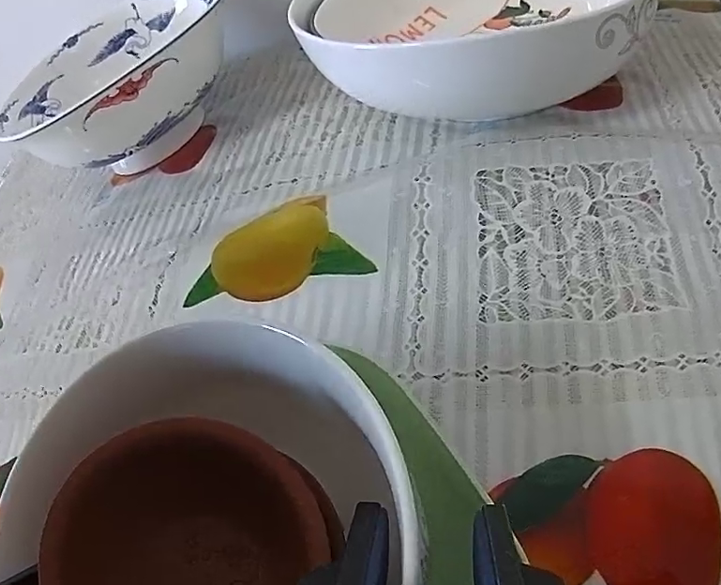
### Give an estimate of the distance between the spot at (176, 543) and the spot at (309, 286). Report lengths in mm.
133

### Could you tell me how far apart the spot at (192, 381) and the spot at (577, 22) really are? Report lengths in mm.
191

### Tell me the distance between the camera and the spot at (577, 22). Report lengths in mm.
202

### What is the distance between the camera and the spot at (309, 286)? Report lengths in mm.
244

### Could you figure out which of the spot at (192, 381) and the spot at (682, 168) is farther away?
spot at (682, 168)

